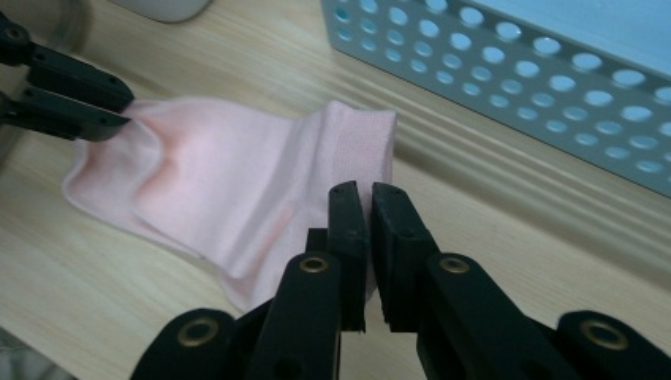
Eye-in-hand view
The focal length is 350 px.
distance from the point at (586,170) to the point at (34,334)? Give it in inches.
About 12.4 inches apart.
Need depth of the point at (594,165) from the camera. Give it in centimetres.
Its depth is about 18.5 centimetres.
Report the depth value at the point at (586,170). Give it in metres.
I'd say 0.186 metres.
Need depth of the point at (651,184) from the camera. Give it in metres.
0.175 metres from the camera.
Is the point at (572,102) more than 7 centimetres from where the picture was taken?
Yes.
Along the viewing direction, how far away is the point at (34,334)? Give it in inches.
Its depth is about 7.4 inches.
